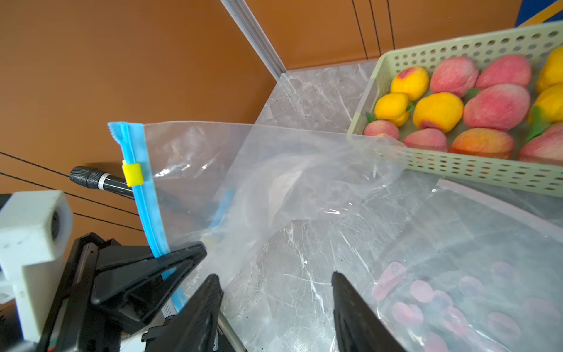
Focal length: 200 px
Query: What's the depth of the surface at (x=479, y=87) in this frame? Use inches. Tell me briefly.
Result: Roughly 12.7 inches.
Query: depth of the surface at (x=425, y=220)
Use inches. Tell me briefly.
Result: Estimated at 12.6 inches.
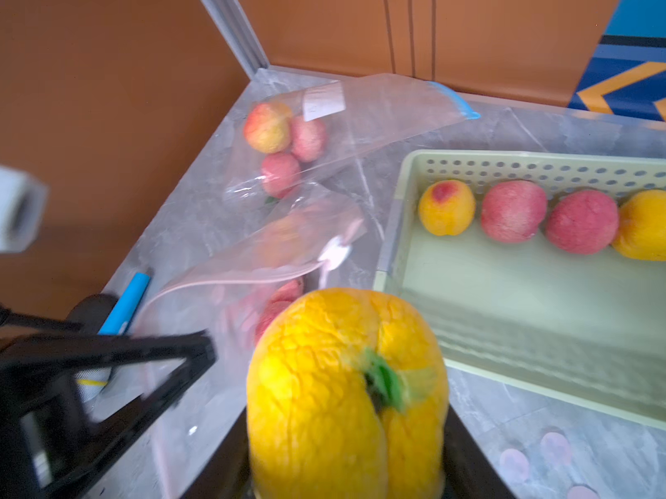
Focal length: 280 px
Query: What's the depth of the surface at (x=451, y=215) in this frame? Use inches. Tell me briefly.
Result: Roughly 12.2 inches.
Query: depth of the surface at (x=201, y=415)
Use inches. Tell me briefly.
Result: Estimated at 14.8 inches.
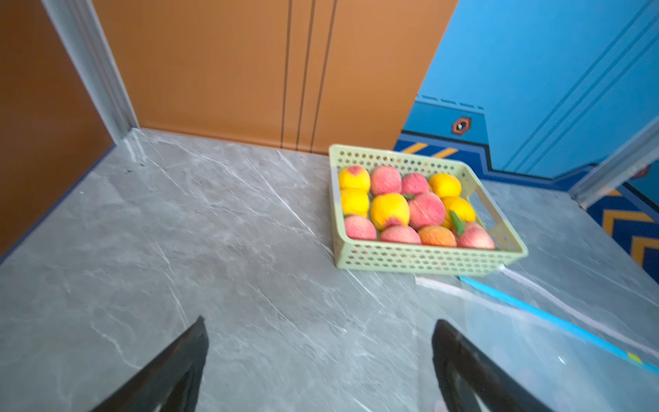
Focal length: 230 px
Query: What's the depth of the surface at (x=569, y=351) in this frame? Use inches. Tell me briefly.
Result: Roughly 13.4 inches.
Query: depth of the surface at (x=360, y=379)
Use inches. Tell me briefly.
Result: Estimated at 10.8 inches.
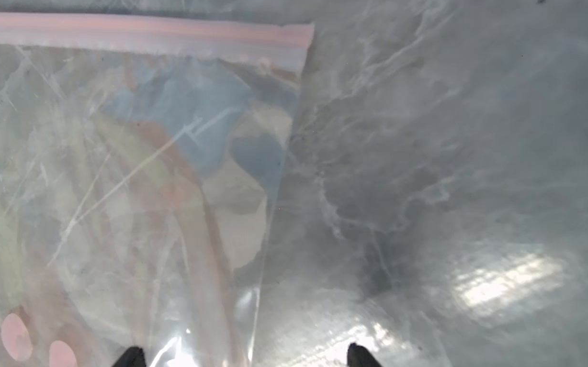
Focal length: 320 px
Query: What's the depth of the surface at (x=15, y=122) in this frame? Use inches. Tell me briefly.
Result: Roughly 5.7 inches.
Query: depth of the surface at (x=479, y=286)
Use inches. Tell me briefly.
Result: Estimated at 4.4 inches.
